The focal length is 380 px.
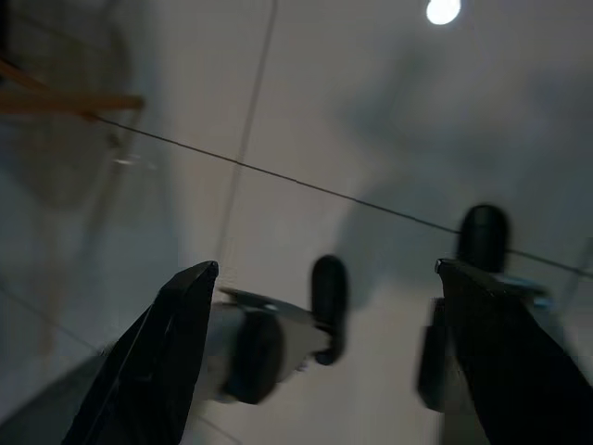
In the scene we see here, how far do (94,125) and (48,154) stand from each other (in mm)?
177

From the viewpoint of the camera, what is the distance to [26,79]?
873mm

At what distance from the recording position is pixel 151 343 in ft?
0.235

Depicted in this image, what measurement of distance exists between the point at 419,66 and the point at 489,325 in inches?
21.12

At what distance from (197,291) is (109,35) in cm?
94.5

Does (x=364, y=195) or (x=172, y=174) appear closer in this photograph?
(x=364, y=195)

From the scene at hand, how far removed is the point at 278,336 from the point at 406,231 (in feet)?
1.006

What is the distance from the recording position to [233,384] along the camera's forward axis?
1.004 ft

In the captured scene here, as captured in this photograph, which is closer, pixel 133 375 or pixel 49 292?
pixel 133 375

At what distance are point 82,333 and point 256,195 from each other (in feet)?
1.970

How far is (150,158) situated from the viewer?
802mm

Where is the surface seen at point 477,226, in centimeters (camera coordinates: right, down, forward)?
(25.3, 1.3, 52.2)

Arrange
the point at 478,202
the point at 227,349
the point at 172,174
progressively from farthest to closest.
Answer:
the point at 172,174
the point at 478,202
the point at 227,349

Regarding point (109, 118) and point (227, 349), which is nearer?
point (227, 349)

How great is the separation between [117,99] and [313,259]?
55.0 cm

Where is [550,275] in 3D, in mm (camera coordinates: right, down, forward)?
(340, 78, 499)

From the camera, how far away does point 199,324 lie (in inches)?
3.66

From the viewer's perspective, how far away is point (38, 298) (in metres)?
0.986

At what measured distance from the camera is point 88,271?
2.937ft

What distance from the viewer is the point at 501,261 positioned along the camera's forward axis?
19.92 inches

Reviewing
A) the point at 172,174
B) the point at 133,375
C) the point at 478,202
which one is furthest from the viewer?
the point at 172,174

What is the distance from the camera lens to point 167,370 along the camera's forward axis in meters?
0.072

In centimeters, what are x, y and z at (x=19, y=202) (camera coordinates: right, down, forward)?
(-74.3, -4.0, 100.0)
